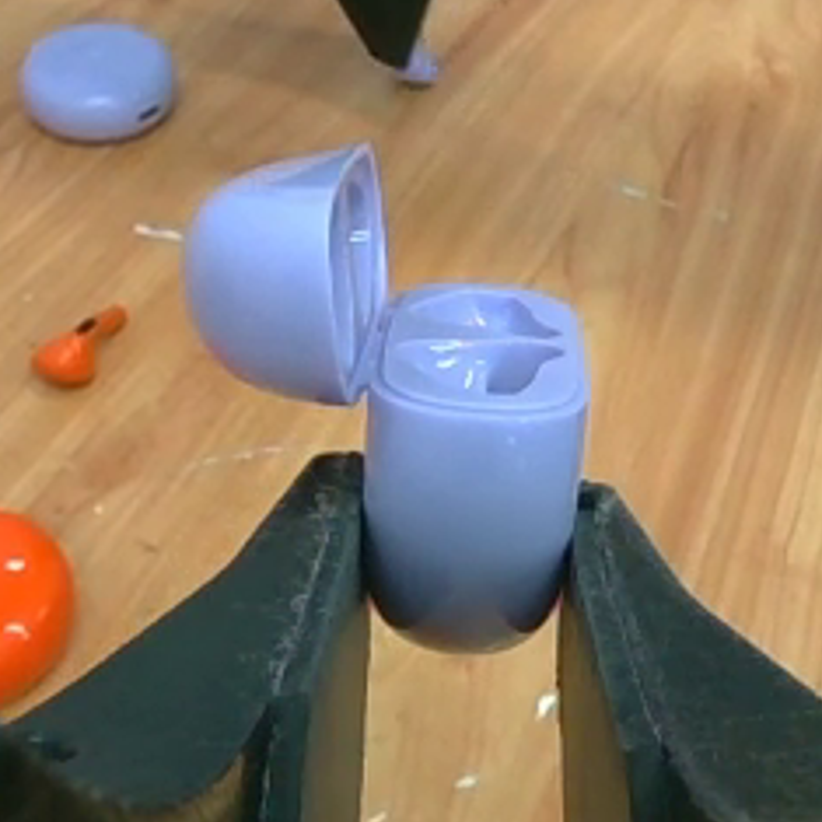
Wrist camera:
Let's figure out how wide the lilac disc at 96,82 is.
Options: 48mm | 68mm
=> 48mm
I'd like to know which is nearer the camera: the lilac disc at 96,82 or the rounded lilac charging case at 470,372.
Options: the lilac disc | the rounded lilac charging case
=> the rounded lilac charging case
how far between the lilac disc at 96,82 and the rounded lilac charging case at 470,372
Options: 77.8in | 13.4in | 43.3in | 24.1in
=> 13.4in
